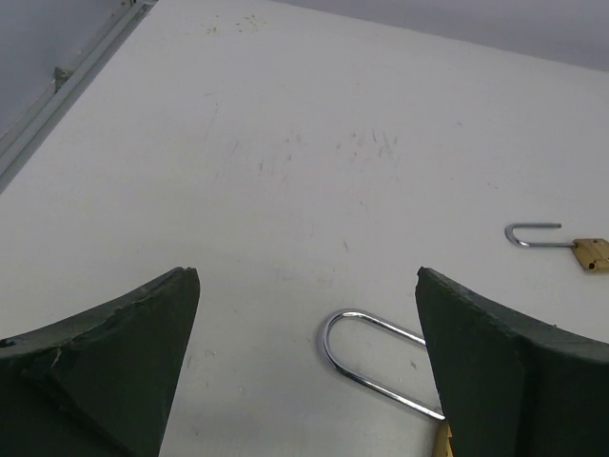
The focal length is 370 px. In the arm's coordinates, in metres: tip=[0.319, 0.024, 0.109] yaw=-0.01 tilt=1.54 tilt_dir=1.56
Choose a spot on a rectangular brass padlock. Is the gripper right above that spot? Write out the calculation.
Rectangular brass padlock: pixel (591, 251)
Going straight down, the gripper lands at: (283, 354)
Gap right in the image ≈ 0.234 m
Gap up in the image ≈ 0.089 m
Image right, in the arm's axes = (cos(yaw), sin(yaw)) = (cos(-0.01), sin(-0.01)) = (1.000, -0.010)
Image up, in the arm's axes = (-sin(yaw), cos(yaw)) = (0.010, 1.000)
Move = gap right · image right + gap up · image up = 0.234 · (1.000, -0.010) + 0.089 · (0.010, 1.000) = (0.235, 0.087) m
New position = tip + move = (0.319, 0.024) + (0.235, 0.087) = (0.554, 0.111) m
Distance to move = √(0.235² + 0.087²) = 0.251 m
Lined up (within 0.02 m)? 0.251 ≥ 0.02, so no
